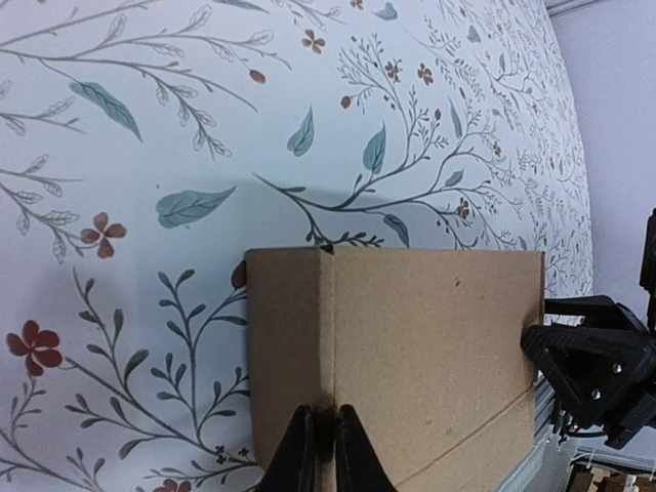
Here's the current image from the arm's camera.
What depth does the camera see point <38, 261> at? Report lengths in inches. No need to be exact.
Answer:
~3 in
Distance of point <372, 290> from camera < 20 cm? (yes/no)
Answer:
yes
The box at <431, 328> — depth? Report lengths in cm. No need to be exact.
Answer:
~12 cm
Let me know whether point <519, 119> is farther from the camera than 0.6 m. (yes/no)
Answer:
no
